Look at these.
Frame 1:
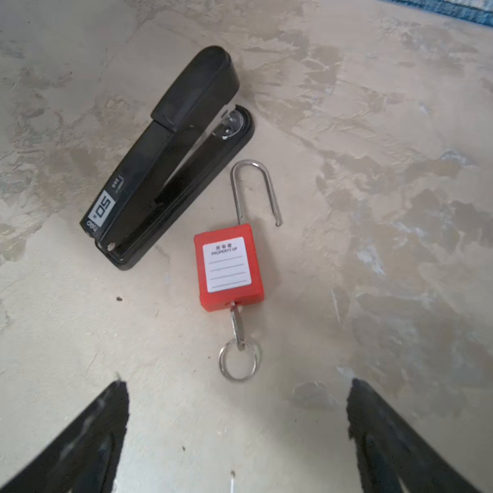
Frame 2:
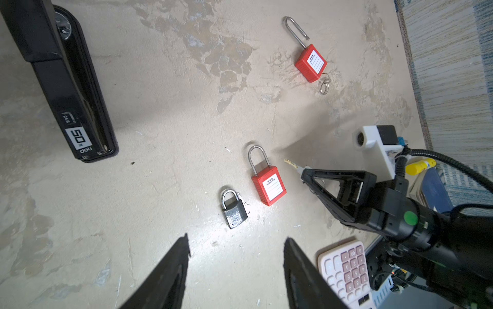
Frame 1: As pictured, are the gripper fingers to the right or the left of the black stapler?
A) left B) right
B
